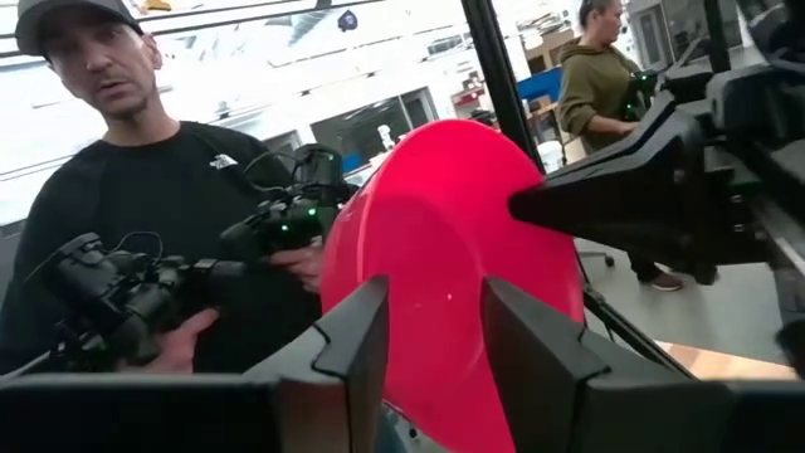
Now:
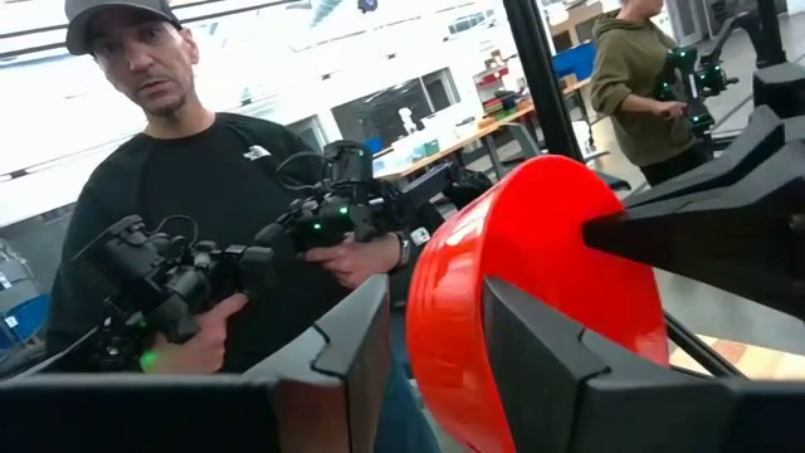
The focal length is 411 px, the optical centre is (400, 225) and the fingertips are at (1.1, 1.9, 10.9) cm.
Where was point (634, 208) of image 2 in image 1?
[554, 179]
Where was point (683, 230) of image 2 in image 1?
[593, 196]
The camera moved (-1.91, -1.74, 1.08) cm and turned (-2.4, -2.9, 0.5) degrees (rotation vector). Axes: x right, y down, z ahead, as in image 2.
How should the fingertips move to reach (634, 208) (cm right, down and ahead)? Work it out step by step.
Same point in image 1: (554, 179)
Lens distortion: small
Corrected for the turn = (554, 179) rotated by (2.4, 2.9, -0.5) degrees = (579, 159)
Shift in x = 579 − 634 = -55 px
Pixels from centre = 579 − 400 = 179 px
Depth = (focal length × move right − pixels from centre × move ahead) ÷ shift = (411 × (-1.91) − 179 × 1.08) ÷ (-55) = (-785.01 − 193.32) ÷ (-55) = -978.33 ÷ (-55) = 17.8 cm
Right of the camera = (x − centre x) × depth ÷ focal length = (634 − 400) × 17.8 ÷ 411 = 10.1 cm
Down from the camera = (y − centre y) × depth ÷ focal length = (208 − 225) × 17.8 ÷ 411 = -0.7 cm
From the fingertips = (right, down, depth) − fingertips = (10.1, -0.7, 17.8) − (1.1, 1.9, 10.9) = (9.0, -2.6, 6.9) cm
Would closing now pinch that exact spot? no
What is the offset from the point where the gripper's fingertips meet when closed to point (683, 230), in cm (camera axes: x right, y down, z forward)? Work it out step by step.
Same point in image 1: (593, 196)
Lens distortion: small
Corrected for the turn = (593, 196) rotated by (2.4, 2.9, -0.5) degrees = (620, 176)
Shift in x = 620 − 683 = -63 px
Pixels from centre = 620 − 400 = 220 px
Depth = (focal length × move right − pixels from centre × move ahead) ÷ shift = (411 × (-1.91) − 220 × 1.08) ÷ (-63) = (-785.01 − 237.6) ÷ (-63) = -1022.61 ÷ (-63) = 16.2 cm
Right of the camera = (x − centre x) × depth ÷ focal length = (683 − 400) × 16.2 ÷ 411 = 11.2 cm
Down from the camera = (y − centre y) × depth ÷ focal length = (230 − 225) × 16.2 ÷ 411 = 0.2 cm
From the fingertips = (right, down, depth) − fingertips = (11.2, 0.2, 16.2) − (1.1, 1.9, 10.9) = (10.1, -1.7, 5.3) cm
Would closing now pinch that exact spot? no
